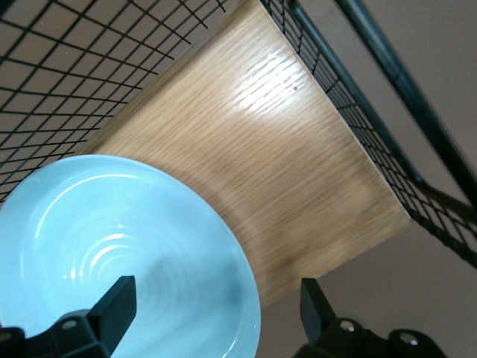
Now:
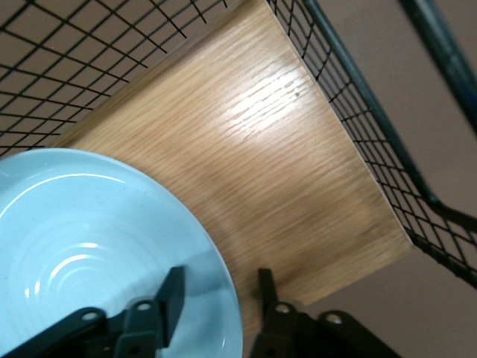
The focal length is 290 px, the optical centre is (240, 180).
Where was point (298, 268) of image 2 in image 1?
[307, 246]
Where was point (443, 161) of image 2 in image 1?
[451, 133]
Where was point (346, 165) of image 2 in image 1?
[345, 150]
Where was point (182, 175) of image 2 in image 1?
[197, 169]
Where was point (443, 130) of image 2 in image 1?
[451, 101]
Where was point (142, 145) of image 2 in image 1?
[159, 144]
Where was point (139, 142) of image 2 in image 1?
[156, 142]
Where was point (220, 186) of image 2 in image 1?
[231, 177]
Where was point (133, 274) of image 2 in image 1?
[161, 258]
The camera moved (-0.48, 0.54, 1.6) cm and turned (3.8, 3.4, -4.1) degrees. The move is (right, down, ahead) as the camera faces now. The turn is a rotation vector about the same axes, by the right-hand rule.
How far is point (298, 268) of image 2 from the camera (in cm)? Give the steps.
Same point in image 1: (307, 246)
Lens distortion: small
Corrected for the turn = (307, 246) rotated by (-3.8, -3.4, 4.1) degrees = (285, 270)
Shift in x = 285 - 298 = -13 px
Pixels from centre = 285 - 240 = 45 px
Depth = (focal length * move right - pixels from centre * move ahead) / shift = (290 * (-0.48) - 45 * 1.6) / (-13) = (-139.2 - 72) / (-13) = -211.2 / (-13) = 16.2 cm
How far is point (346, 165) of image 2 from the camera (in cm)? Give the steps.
Same point in image 1: (345, 150)
Lens distortion: small
Corrected for the turn = (345, 150) rotated by (-3.8, -3.4, 4.1) degrees = (327, 177)
Shift in x = 327 - 346 = -19 px
Pixels from centre = 327 - 240 = 87 px
Depth = (focal length * move right - pixels from centre * move ahead) / shift = (290 * (-0.48) - 87 * 1.6) / (-19) = (-139.2 - 139.2) / (-19) = -278.4 / (-19) = 14.7 cm
